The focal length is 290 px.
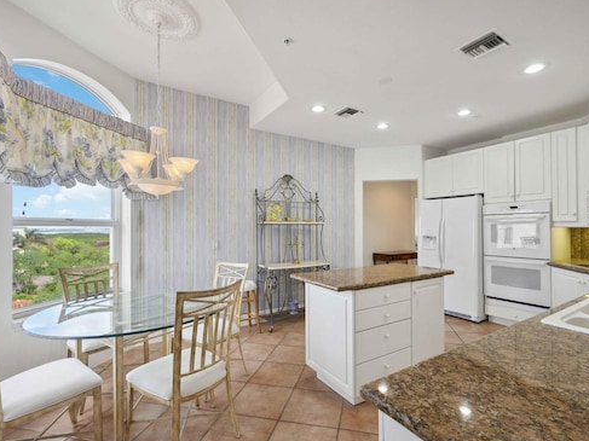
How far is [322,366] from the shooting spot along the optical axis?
2298 mm

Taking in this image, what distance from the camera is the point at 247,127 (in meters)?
3.96

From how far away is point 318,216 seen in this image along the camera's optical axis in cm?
454

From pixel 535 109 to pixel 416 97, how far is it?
4.67 ft

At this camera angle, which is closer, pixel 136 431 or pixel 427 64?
pixel 136 431

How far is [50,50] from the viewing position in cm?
256

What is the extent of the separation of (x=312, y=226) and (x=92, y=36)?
3167 millimetres

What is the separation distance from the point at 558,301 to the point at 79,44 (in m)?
5.17

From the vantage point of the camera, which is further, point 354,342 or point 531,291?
point 531,291

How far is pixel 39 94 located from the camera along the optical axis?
2.29 meters

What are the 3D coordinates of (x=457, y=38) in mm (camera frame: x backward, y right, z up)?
(-1919, 1102, 1221)

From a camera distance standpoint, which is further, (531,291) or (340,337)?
(531,291)

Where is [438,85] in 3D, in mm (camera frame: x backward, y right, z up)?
(-2577, 1303, 1212)

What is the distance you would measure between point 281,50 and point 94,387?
239 cm

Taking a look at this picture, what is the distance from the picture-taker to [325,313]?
2.24 m

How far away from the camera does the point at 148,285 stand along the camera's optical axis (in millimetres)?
3235

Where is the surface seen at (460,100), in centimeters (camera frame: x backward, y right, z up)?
(-288, 168, 120)

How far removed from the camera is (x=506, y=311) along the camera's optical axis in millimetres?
3392

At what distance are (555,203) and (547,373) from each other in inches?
126

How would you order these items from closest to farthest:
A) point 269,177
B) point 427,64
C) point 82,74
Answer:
point 427,64, point 82,74, point 269,177

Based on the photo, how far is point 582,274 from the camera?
2.53 metres

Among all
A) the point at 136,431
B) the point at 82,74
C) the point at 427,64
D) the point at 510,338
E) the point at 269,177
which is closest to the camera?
the point at 510,338

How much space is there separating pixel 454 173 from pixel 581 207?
4.75ft
